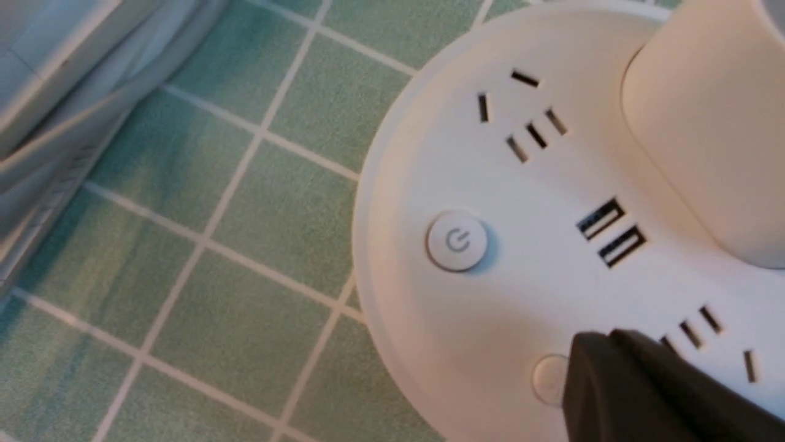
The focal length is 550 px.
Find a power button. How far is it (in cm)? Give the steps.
Position in the image: (457, 241)
Edges: (429, 227), (483, 256)
Span in the image = √((483 − 429)² + (256 − 227)²) = 61 px
True span ≈ 1.6 cm
Depth = focal length × true span ÷ span in the image = 550 × 1.6 ÷ 61 = 14.4 cm
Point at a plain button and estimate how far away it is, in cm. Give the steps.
Position in the image: (547, 377)
Edges: (544, 403), (552, 354)
Span in the image = √((552 − 544)² + (403 − 354)²) = 50 px
True span ≈ 1.2 cm
Depth = focal length × true span ÷ span in the image = 550 × 1.2 ÷ 50 = 13.2 cm
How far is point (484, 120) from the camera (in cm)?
14.7
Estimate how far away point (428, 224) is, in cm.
14.3
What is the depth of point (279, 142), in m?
0.18
